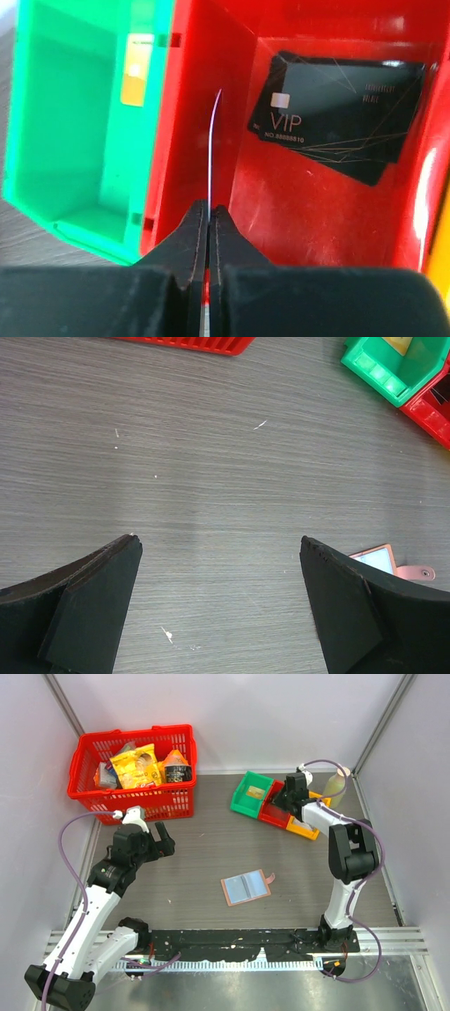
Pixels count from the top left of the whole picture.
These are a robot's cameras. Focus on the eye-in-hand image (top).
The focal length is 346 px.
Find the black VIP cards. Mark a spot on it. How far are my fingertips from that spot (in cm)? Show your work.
Where the fingertips would meet: pixel (208, 212), depth ≈ 14.9 cm
Black VIP cards: pixel (333, 118), depth ≈ 19.6 cm
Forward = object depth - fingertip depth = 19.6 - 14.9 = 4.7 cm
Right of the fingertips ≈ 7.0 cm
Down from the fingertips ≈ -4.8 cm
Distance = √(forward² + right² + down²) = √(4.7² + 7.0² + (-4.8)²) = 9.7 cm
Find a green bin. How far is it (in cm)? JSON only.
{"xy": [64, 135], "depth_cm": 24.4}
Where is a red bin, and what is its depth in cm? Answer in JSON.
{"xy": [320, 225], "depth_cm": 20.1}
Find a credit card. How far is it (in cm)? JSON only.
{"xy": [210, 162], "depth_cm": 18.3}
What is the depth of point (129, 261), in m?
0.219
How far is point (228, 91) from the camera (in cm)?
19.1
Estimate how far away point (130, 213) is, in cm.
17.2
